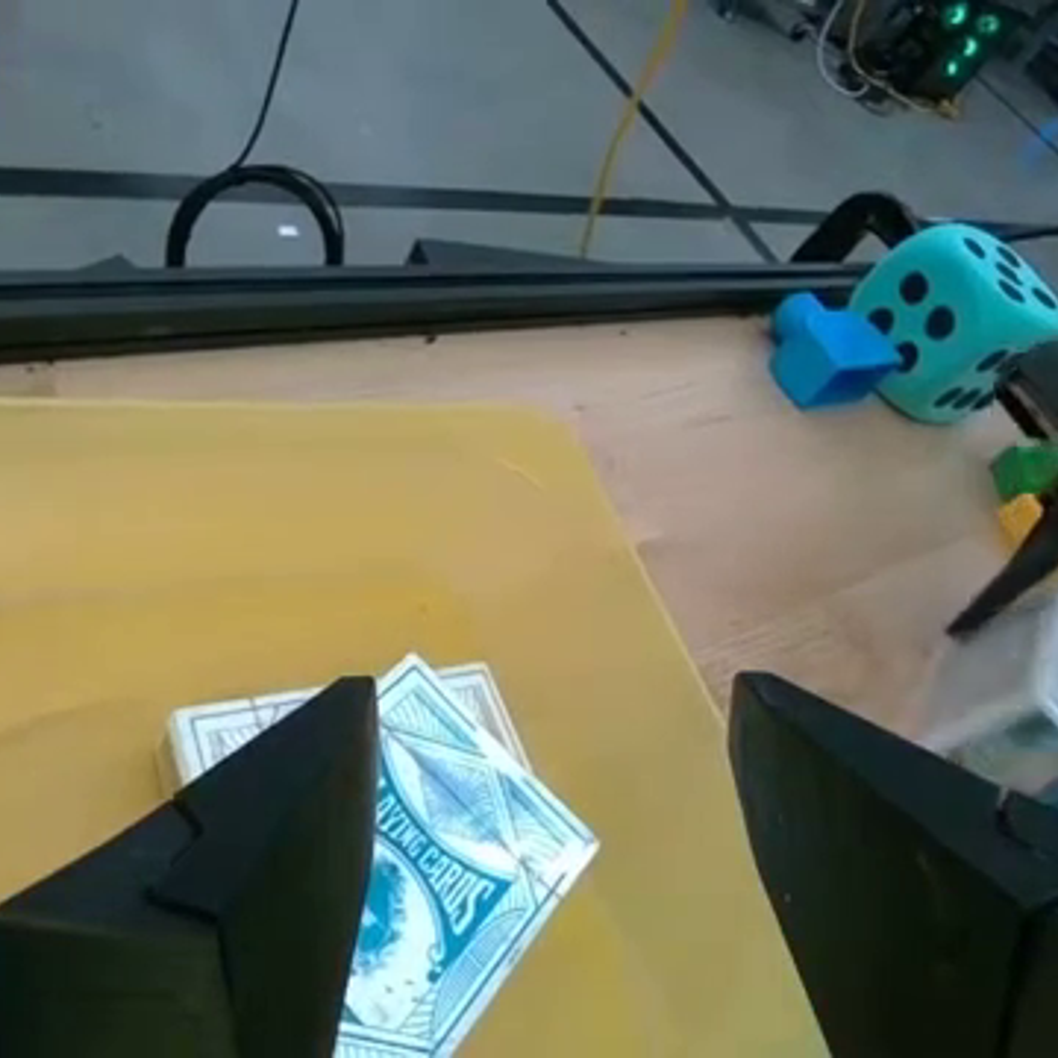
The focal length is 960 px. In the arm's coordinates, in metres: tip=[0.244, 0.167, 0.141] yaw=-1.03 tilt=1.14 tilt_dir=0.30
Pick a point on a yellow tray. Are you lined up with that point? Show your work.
Yellow tray: at (101, 504)
Going straight down, the gripper lands at: (199, 1029)
Offset right in the image ≈ -0.054 m
Offset up in the image ≈ 0.104 m
Image right, in the arm's axes = (cos(yaw), sin(yaw)) = (cos(-1.03), sin(-1.03)) = (0.515, -0.857)
Image up, in the arm's axes = (-sin(yaw), cos(yaw)) = (0.857, 0.515)
Move = offset right · image right + offset up · image up = -0.054 · (0.515, -0.857) + 0.104 · (0.857, 0.515) = (0.061, 0.100) m
Goal = tip + move = (0.244, 0.167) + (0.061, 0.100) = (0.305, 0.267) m
Length of the move = √(0.061² + 0.100²) = 0.117 m
Lined up (within 0.02 m)? 0.117 ≥ 0.02, so no
